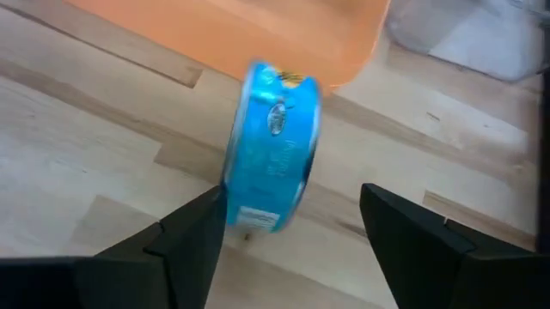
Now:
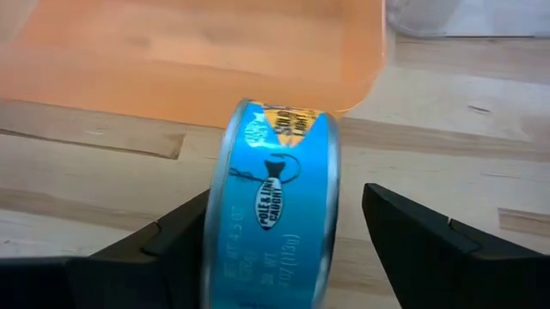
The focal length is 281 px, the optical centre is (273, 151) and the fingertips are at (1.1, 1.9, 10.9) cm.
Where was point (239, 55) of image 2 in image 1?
[263, 16]
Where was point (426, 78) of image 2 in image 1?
[403, 82]
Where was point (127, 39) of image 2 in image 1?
out of view
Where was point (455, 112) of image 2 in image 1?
[415, 114]
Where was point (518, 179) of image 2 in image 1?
[443, 173]
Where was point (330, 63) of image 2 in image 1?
[332, 45]
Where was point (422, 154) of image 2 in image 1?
[382, 137]
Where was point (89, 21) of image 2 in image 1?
out of view
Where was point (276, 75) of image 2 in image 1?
[289, 42]
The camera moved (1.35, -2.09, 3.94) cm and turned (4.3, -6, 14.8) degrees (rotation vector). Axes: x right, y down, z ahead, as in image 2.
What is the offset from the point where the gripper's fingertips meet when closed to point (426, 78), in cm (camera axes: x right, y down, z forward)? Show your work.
Match in image 1: (403, 82)
Lens distortion: small
Without the rotation = (403, 82) rotated by (-4.3, 6, -14.8) degrees = (417, 65)
Disparity in y = 65 - 78 = -13 px
Pixels from centre = 65 - 151 = -86 px
Depth = (focal length × move down - pixels from centre × move ahead) / disparity = (281 × (-2.09) - (-86) × 3.94) / (-13) = (-587.29 - (-338.84)) / (-13) = -248.45 / (-13) = 19.1 cm
Right of the camera = (x - centre x) × depth / focal length = (426 - 273) × 19.1 / 281 = 10.4 cm
Down from the camera = (y - centre y) × depth / focal length = (78 - 151) × 19.1 / 281 = -5.0 cm
Offset = (right, down, depth) - fingertips = (10.4, -5.0, 19.1) - (1.1, 1.9, 10.9) = (9.3, -6.9, 8.2) cm
Between the fingers? no
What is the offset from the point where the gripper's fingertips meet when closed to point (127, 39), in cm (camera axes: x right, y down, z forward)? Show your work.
Match in image 1: out of view, so can't triangulate
Estimated depth ≈ 20.1 cm
Right of the camera ≈ -10.5 cm
Down from the camera ≈ -8.2 cm
Offset = (right, down, depth) - fingertips = (-10.5, -8.2, 20.1) - (1.1, 1.9, 10.9) = (-11.6, -10.1, 9.2) cm
Between the fingers? no
